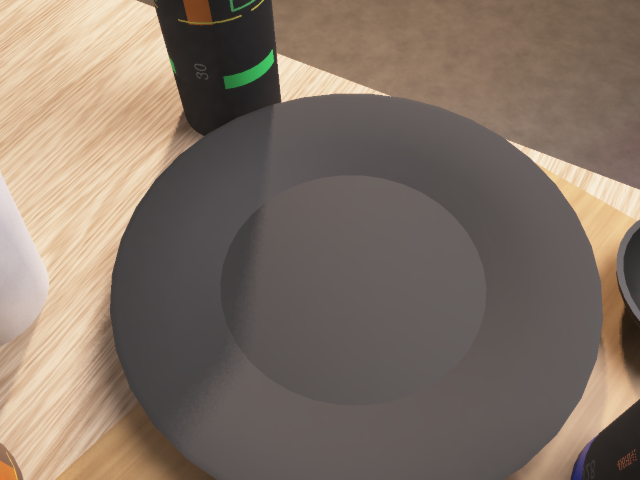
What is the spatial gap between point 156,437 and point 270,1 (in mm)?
219

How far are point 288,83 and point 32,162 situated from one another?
0.527ft

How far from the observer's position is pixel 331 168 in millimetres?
339

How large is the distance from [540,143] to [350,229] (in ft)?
4.320

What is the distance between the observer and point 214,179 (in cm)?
32.7

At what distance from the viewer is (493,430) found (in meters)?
0.247

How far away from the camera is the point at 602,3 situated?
180.8 cm

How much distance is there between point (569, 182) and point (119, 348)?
24.8cm

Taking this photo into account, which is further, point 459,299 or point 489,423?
point 459,299

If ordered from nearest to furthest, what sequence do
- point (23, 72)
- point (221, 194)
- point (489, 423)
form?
point (489, 423) < point (221, 194) < point (23, 72)

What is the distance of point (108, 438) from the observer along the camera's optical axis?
0.865 ft

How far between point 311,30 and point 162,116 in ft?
4.883

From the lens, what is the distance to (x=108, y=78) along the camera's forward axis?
39.7 cm

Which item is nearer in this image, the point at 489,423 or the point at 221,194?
the point at 489,423

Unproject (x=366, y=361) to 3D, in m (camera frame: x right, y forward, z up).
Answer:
(0.021, 0.277, -0.055)

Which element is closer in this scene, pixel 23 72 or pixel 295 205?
pixel 295 205

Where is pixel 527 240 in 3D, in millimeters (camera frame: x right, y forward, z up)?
(102, 302, 0)

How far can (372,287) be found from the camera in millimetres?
298

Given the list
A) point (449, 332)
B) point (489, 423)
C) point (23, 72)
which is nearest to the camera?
point (489, 423)

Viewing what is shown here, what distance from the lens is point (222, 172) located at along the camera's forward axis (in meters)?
0.329

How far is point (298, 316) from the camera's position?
0.290 metres

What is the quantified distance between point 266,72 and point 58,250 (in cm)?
14.7

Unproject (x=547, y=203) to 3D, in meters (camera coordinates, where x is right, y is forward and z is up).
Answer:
(0.114, 0.307, 0.018)
